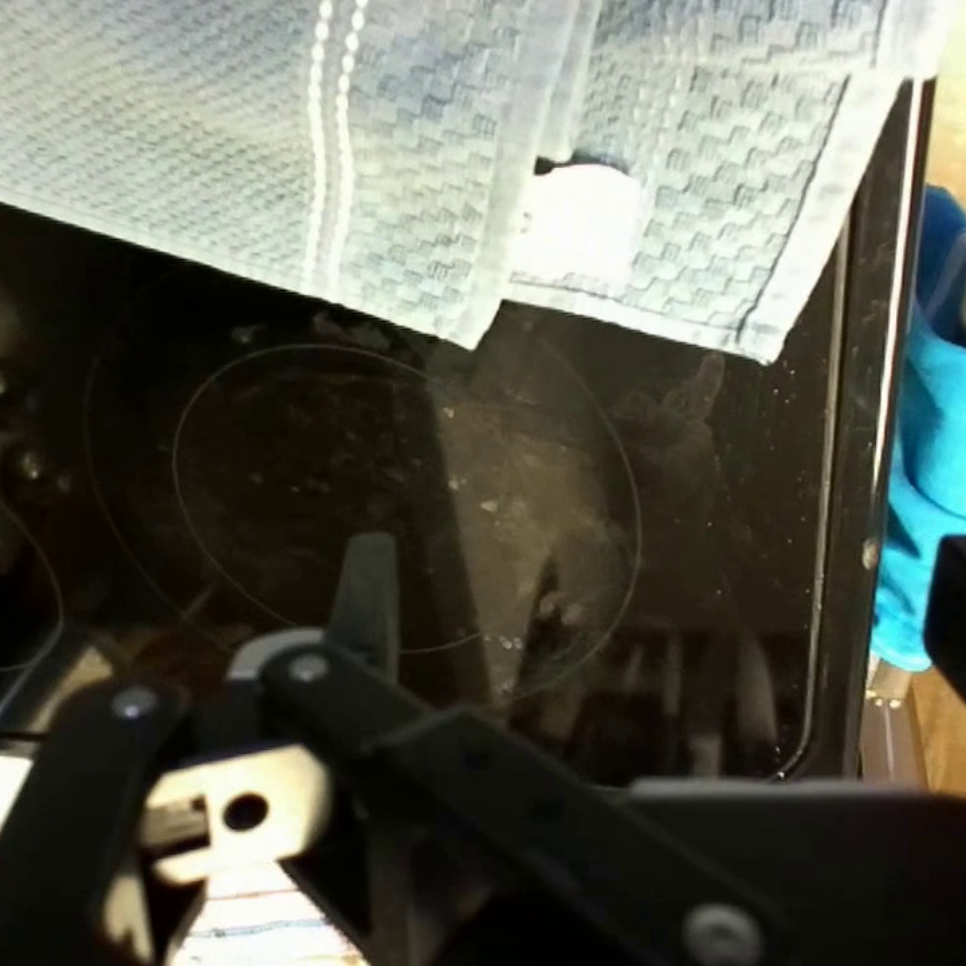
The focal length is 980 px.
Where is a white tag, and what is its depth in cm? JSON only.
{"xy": [577, 239], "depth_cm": 30.0}
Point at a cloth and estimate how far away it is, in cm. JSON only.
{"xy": [958, 397], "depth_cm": 38.0}
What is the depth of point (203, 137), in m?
0.306
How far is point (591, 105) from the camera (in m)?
0.280
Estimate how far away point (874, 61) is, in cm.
25.4
